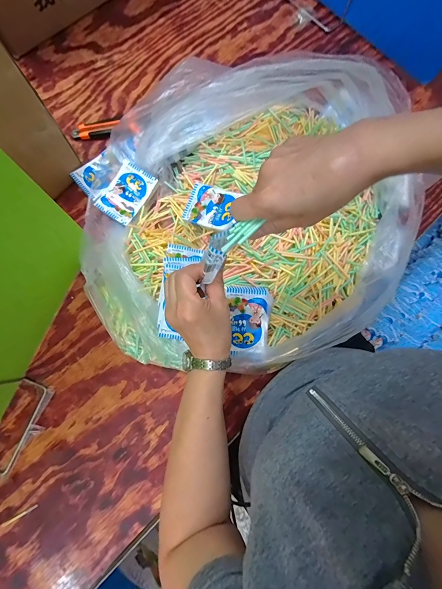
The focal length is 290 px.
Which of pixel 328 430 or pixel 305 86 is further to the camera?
pixel 305 86

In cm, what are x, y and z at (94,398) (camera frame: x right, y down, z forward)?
(-22.1, 18.2, 51.3)

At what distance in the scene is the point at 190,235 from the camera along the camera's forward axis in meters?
0.54

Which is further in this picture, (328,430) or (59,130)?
(59,130)

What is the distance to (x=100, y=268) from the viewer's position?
519 millimetres

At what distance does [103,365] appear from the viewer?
20.66 inches

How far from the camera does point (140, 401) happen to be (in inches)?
20.09

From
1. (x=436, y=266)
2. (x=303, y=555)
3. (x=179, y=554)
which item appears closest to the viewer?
(x=303, y=555)

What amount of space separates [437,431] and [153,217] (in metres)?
0.51

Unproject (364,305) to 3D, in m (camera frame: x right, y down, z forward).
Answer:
(0.222, 0.017, 0.452)

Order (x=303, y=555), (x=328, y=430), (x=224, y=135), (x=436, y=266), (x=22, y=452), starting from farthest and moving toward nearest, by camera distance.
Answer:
(x=436, y=266) > (x=224, y=135) > (x=22, y=452) > (x=328, y=430) > (x=303, y=555)

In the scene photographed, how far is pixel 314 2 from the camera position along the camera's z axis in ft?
2.30

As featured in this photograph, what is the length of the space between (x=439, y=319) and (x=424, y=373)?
762 mm

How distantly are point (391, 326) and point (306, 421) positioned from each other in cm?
63.2

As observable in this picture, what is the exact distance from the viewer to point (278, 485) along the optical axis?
0.767 feet

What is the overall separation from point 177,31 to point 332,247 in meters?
0.64

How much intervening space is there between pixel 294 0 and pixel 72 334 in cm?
92.4

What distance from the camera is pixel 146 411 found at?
50.9cm

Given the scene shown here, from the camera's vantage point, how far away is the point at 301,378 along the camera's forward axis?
1.376ft

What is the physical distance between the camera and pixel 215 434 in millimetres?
327

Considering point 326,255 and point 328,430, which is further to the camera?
point 326,255

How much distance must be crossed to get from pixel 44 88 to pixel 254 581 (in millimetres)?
882

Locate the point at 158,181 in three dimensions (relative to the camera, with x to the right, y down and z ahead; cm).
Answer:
(-11.9, -21.3, 55.4)
